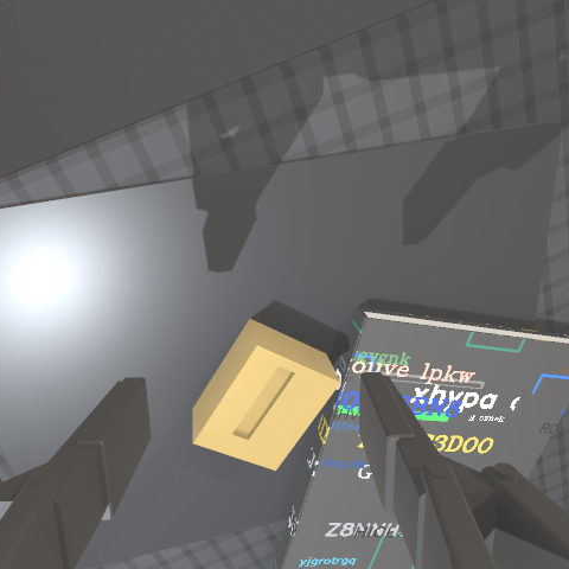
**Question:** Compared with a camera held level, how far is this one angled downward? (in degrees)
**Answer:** 64 deg

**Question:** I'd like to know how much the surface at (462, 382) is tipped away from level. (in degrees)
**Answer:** 0 deg

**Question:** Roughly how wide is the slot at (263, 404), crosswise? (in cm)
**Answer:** 1.0 cm

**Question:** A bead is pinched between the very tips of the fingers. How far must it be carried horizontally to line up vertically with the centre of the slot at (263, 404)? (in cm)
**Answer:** 4.7 cm

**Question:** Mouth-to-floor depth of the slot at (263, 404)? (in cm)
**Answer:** 0.4 cm

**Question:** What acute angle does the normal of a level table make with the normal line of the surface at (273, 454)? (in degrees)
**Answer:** 0 deg

